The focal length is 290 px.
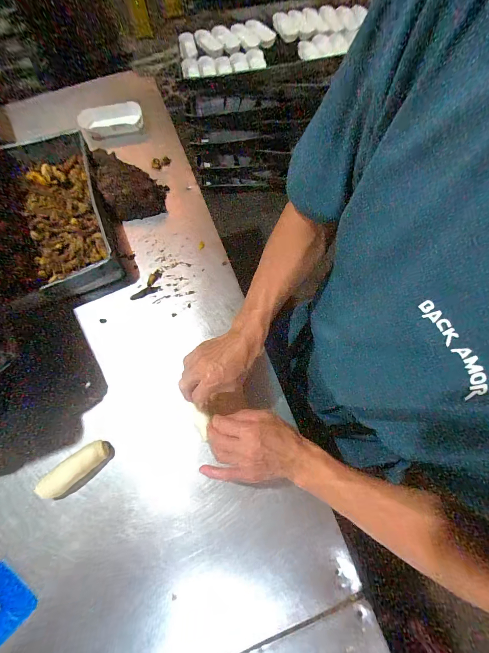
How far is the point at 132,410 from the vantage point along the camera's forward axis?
482 mm

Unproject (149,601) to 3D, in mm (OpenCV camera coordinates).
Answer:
(-132, 380, 400)

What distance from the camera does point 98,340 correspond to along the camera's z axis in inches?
20.83

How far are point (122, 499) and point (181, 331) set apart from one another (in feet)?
0.920

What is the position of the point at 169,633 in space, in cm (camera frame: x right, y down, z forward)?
(-10.1, 41.1, 38.8)

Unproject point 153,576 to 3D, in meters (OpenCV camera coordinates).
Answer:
(-0.129, 0.352, 0.408)

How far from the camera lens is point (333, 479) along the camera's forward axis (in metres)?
0.345

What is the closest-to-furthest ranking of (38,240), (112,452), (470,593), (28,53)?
1. (470,593)
2. (112,452)
3. (38,240)
4. (28,53)

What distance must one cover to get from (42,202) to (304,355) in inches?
24.34

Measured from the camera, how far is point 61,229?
576 millimetres

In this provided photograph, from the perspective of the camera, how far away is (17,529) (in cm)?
43.7

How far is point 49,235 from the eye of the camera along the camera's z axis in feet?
1.895

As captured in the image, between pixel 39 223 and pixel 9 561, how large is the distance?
578 millimetres

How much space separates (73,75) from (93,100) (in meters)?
0.060

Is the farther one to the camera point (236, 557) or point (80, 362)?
point (80, 362)

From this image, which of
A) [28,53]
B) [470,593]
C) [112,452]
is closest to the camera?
[470,593]

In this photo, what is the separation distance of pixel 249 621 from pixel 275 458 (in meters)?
0.237

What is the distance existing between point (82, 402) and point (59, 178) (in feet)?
1.610

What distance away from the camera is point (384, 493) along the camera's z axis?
0.323 meters

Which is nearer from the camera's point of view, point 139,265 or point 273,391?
point 273,391

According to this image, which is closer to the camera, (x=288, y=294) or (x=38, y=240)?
(x=288, y=294)

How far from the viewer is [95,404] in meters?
0.490

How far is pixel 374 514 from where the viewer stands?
0.323 metres
